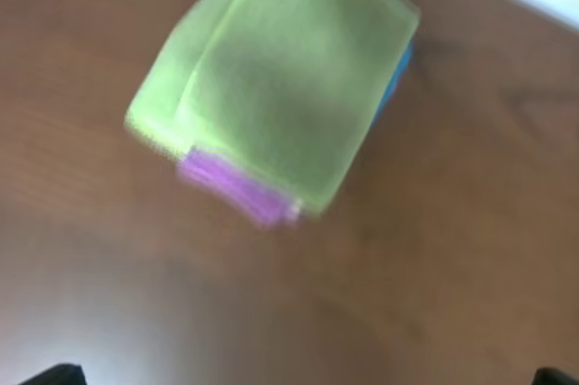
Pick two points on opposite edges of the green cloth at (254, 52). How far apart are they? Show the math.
Actual span ≈ 13.0 cm
Edges: (185, 18), (375, 113)
Apparent span = √((375 − 185)² + (113 − 18)²) = 212 px
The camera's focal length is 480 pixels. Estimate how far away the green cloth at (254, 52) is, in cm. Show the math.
Distance from the camera = focal length × actual span ÷ apparent span = 480 × 13.0 ÷ 212 = 29.4 cm
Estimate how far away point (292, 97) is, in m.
0.292
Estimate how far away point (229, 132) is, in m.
0.279
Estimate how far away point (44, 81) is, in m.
0.372
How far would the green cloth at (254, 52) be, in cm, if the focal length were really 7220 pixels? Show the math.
Distance from the camera = focal length × actual span ÷ apparent span = 7220 × 13.0 ÷ 212 = 442.7 cm
